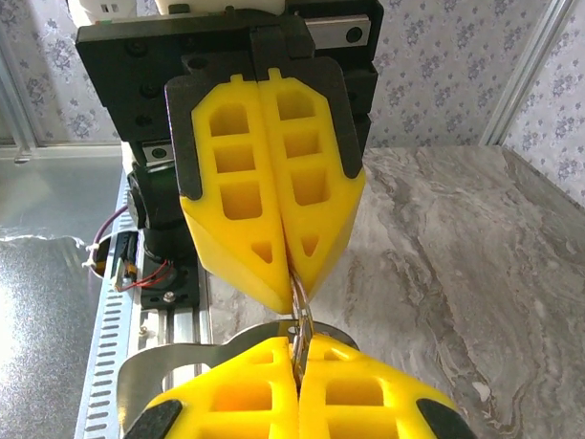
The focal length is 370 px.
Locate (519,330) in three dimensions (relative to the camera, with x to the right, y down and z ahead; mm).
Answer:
(298, 146, 485)

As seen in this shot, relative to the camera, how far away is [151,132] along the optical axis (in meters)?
0.139

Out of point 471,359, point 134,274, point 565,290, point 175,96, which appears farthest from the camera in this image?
point 565,290

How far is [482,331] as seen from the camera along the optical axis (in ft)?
1.568

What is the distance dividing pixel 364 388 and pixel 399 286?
0.473m

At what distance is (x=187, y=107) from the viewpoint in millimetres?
104

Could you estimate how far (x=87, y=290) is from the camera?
1.525ft

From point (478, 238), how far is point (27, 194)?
0.731 metres

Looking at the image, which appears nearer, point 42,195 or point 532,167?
point 42,195

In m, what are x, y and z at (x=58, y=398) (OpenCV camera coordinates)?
(-0.232, 0.177, 0.368)

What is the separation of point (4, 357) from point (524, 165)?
969 mm

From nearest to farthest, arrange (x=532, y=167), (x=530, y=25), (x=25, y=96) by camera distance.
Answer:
(x=25, y=96), (x=530, y=25), (x=532, y=167)

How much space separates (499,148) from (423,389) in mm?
956

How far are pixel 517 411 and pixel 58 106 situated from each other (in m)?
0.827

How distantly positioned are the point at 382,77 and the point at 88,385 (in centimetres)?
72.5

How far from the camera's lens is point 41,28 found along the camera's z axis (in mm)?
585

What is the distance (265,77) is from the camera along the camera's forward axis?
0.355 feet

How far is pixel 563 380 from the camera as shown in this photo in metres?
0.437

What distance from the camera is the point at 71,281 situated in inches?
18.56

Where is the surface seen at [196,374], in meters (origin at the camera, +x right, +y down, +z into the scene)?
(-0.102, 0.165, 0.396)

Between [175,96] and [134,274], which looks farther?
[134,274]

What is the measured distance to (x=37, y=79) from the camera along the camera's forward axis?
632 millimetres
